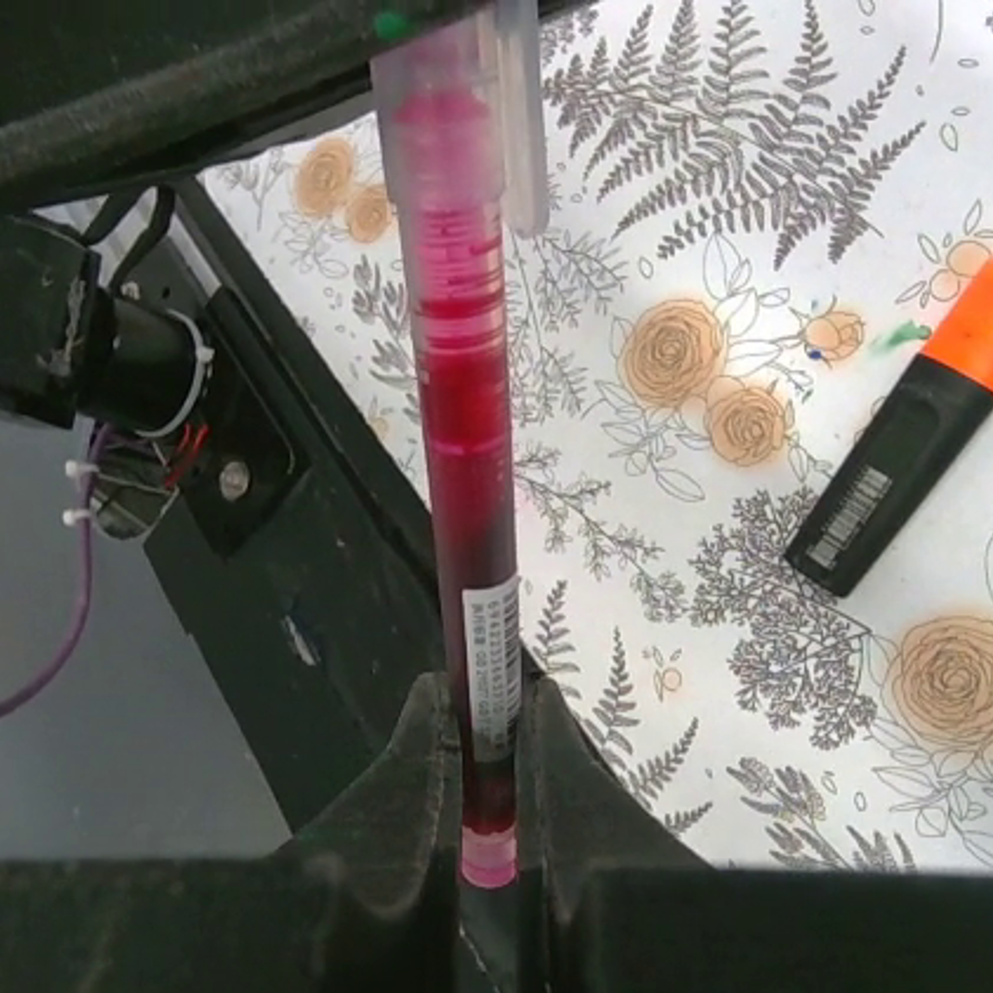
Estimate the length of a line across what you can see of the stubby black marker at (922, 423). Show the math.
Real size: about 2.5 cm
Edges: (888, 398), (958, 450)
Apparent size = sqrt((958 - 888)^2 + (450 - 398)^2) = 87 px
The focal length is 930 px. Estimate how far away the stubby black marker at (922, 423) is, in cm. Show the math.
Depth = focal length * real size / apparent size = 930 * 2.5 / 87 = 26.7 cm
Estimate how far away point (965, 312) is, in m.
0.265
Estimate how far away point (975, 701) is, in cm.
26.7
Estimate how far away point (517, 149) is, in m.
0.083
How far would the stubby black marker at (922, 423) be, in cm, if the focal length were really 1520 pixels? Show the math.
Depth = focal length * real size / apparent size = 1520 * 2.5 / 87 = 43.7 cm
